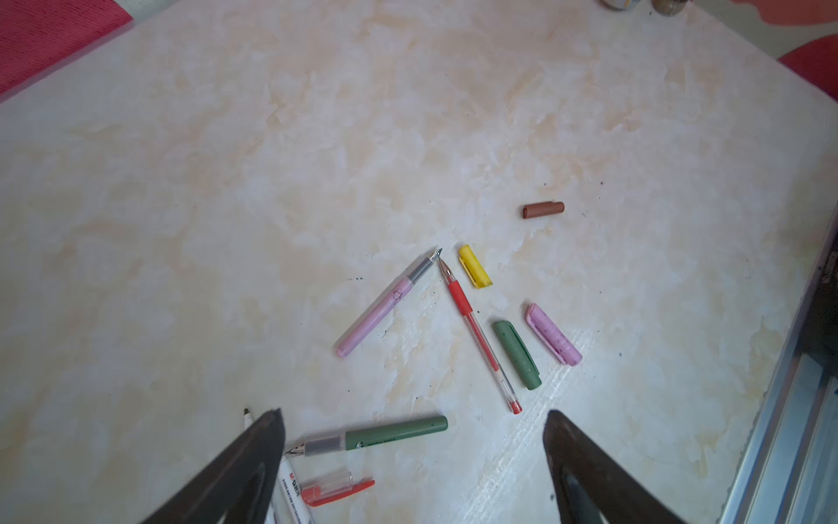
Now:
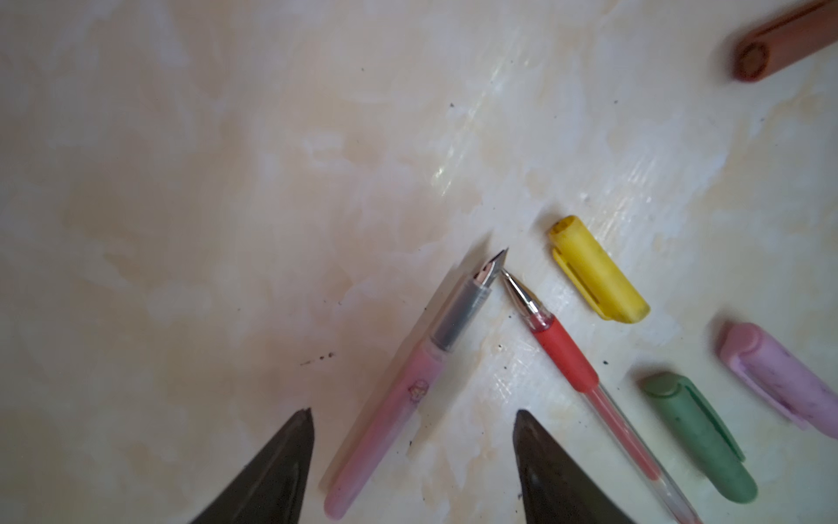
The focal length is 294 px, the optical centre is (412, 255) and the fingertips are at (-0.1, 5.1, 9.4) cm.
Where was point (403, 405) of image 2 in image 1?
[390, 299]
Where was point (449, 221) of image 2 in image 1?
[422, 238]
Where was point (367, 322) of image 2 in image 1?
[381, 267]
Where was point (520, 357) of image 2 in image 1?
[442, 300]
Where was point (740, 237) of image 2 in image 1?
[530, 272]
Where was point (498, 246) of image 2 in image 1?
[439, 248]
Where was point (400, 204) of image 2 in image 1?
[406, 227]
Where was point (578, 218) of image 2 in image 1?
[469, 246]
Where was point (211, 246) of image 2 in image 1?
[328, 223]
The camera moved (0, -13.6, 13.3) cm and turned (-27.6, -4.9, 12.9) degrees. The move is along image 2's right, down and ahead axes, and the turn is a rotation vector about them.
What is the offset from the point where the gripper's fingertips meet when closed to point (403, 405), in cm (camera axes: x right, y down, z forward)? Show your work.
Same point in image 1: (390, 299)
Lens distortion: small
Without the rotation = (390, 299) rotated by (27.6, 4.9, -12.9) degrees = (409, 156)
Disparity in y = 156 - 405 = -249 px
Pixels from centre = 156 - 255 = -99 px
Depth = (focal length * move down - pixels from centre * move ahead) / disparity = (294 * (-13.6) - (-99) * 13.3) / (-249) = (-3998.4 - (-1316.7)) / (-249) = -2681.7 / (-249) = 10.8 cm
Right of the camera: about -0.3 cm
Down from the camera: about 5.1 cm
Offset = (right, down, depth) - fingertips = (-0.3, 5.1, 10.8) - (-0.1, 5.1, 9.4) = (-0.2, 0.0, 1.4) cm
Between the fingers? maybe
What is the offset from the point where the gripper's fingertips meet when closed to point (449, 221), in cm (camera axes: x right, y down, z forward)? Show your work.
Same point in image 1: (422, 238)
Lens distortion: small
Without the rotation = (422, 238) rotated by (27.6, 4.9, -12.9) degrees = (429, 74)
Disparity in y = 74 - 221 = -147 px
Pixels from centre = 74 - 255 = -181 px
Depth = (focal length * move down - pixels from centre * move ahead) / disparity = (294 * (-13.6) - (-181) * 13.3) / (-147) = (-3998.4 - (-2407.3)) / (-147) = -1591.1 / (-147) = 10.8 cm
Right of the camera = (x - centre x) * depth / focal length = (449 - 412) * 10.8 / 294 = 1.4 cm
Down from the camera = (y - centre y) * depth / focal length = (221 - 255) * 10.8 / 294 = -1.2 cm
Offset = (right, down, depth) - fingertips = (1.4, -1.2, 10.8) - (-0.1, 5.1, 9.4) = (1.5, -6.3, 1.4) cm
Between the fingers? no
